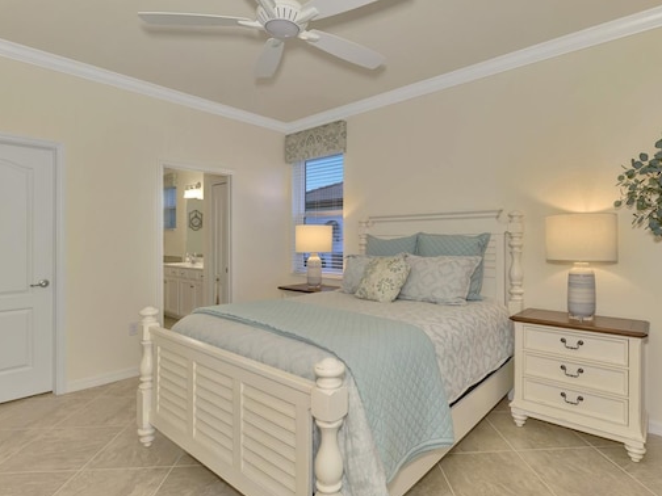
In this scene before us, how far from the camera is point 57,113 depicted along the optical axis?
3.15 meters

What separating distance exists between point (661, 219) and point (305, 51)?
102 inches

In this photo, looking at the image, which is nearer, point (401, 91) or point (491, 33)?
point (491, 33)

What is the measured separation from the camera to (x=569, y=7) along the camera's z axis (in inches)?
89.5

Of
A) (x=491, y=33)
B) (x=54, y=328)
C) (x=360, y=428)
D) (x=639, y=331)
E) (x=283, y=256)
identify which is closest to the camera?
(x=360, y=428)

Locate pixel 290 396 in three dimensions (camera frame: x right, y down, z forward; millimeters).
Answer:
(-150, 569, 1484)

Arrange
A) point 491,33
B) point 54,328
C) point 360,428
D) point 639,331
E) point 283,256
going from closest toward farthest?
point 360,428 < point 639,331 < point 491,33 < point 54,328 < point 283,256

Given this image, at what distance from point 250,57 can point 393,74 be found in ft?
3.95

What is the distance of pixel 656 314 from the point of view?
93.0 inches

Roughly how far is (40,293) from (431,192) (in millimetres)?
3391

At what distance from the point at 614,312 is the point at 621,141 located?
1.17 meters

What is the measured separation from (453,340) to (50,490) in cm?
219

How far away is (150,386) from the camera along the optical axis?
231 centimetres

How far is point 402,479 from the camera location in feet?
5.59

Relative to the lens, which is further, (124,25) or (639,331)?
(124,25)

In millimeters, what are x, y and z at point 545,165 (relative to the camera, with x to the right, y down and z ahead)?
(1628, -623, 2781)

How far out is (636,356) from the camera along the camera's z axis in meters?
2.06

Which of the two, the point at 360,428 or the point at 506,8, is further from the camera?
the point at 506,8

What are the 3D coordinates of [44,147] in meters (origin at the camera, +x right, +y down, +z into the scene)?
(-2.29, -0.81, 3.13)

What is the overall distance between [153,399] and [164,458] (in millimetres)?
331

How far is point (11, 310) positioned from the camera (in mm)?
3060

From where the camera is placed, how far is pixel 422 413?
1.76 m

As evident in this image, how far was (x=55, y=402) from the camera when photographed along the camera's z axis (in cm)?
307
